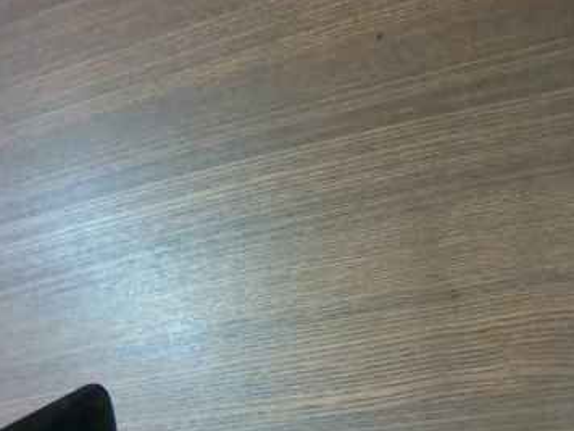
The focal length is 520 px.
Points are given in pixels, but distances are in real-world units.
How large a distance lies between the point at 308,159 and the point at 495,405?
0.553 ft

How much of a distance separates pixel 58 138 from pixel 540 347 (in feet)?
1.057

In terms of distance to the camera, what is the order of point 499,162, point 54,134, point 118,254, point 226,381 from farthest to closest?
point 54,134 > point 118,254 > point 226,381 > point 499,162

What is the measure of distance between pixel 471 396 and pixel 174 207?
0.203 m

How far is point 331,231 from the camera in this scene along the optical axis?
29.6 cm

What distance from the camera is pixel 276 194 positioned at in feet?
1.016

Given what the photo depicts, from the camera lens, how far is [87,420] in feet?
0.300

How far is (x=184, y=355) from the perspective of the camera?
0.321m

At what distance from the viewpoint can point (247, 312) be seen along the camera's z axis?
309 millimetres

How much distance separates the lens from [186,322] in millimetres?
322

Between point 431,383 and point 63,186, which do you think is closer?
point 431,383

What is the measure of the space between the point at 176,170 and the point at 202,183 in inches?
0.77

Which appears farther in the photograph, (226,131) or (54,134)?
(54,134)

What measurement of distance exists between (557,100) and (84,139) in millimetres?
289

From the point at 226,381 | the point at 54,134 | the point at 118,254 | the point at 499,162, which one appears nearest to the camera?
the point at 499,162

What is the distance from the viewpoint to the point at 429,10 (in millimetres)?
287

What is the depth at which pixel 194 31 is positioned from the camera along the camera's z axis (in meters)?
0.339

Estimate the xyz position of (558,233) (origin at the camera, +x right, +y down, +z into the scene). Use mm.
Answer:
(140, 9, 252)

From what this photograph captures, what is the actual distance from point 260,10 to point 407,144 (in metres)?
0.124

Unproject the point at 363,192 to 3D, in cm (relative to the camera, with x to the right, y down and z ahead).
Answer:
(4.4, -1.3, 29.1)

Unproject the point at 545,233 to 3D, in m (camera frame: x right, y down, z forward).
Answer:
(0.134, 0.009, 0.254)

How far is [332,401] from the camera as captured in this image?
0.286 m

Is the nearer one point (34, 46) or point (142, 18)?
point (142, 18)
